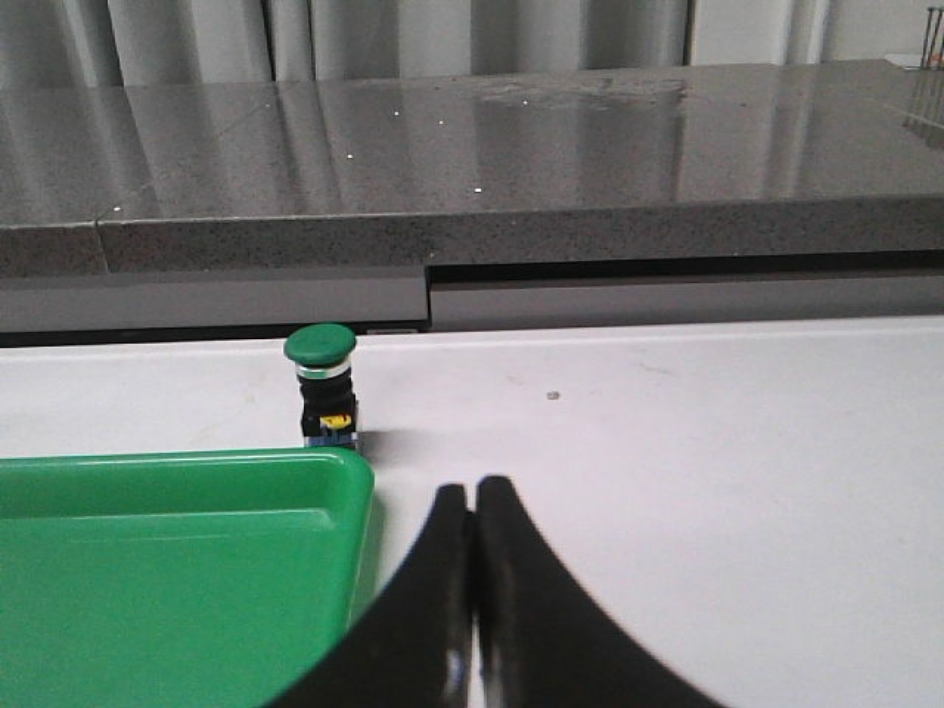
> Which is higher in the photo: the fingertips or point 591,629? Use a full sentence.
In the photo, the fingertips appear higher than point 591,629.
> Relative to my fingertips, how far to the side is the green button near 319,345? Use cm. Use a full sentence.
The side-to-side move that centers the gripper on the green button near 319,345 is 8.4 cm to the left.
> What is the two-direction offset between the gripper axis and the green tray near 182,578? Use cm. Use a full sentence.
The in-plane displacement from the gripper axis to the green tray near 182,578 amounts to 14.0 cm to the left and 15.9 cm down.
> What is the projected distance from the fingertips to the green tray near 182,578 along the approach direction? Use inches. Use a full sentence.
Along where the gripper points, the separation between its tips and the green tray near 182,578 is 7.3 in.
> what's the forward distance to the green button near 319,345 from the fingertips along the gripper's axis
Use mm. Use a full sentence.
The green button near 319,345 lies ahead of the gripper tips, along the gripper axis, by 263 mm.
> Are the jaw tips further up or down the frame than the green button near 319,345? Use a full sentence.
The jaw tips are further down in the frame.
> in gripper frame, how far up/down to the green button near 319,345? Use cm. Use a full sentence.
In the gripper frame, the vertical correction needed to align with the green button near 319,345 is 7.0 cm down.
